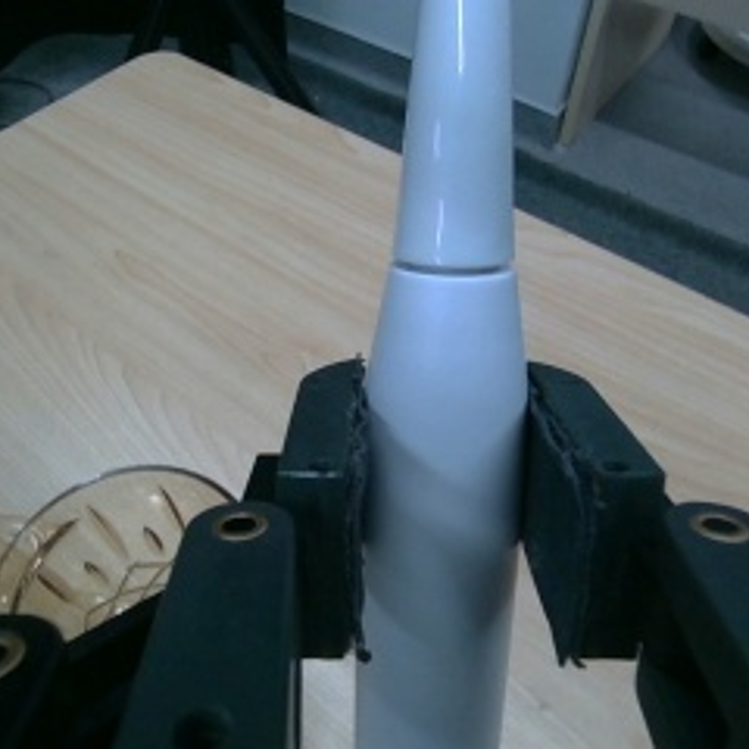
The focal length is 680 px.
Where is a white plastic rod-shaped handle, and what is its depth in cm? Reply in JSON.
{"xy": [447, 366], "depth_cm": 8.5}
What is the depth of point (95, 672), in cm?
6.3
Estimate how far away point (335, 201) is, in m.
0.436
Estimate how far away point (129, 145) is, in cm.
46.6
